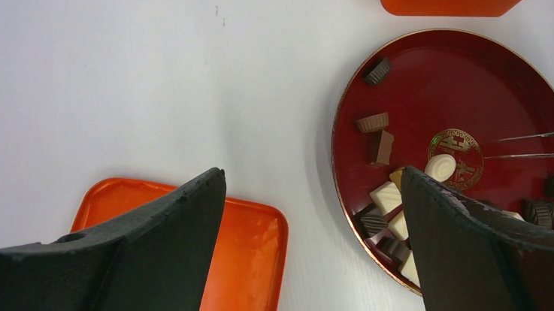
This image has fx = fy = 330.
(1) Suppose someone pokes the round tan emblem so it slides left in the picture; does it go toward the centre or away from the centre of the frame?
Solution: Toward the centre
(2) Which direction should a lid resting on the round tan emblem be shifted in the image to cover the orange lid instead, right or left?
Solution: Left
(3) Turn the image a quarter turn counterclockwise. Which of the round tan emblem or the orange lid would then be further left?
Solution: The round tan emblem
